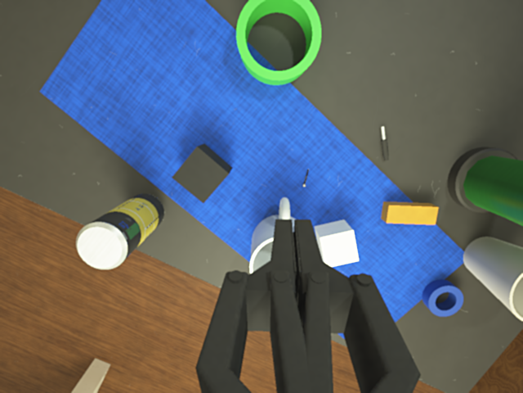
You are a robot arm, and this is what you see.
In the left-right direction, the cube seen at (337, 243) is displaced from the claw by 0.081 meters to the right.
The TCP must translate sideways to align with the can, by 0.164 meters to the left.
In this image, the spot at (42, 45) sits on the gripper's left.
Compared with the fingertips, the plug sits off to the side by 0.144 meters to the right.
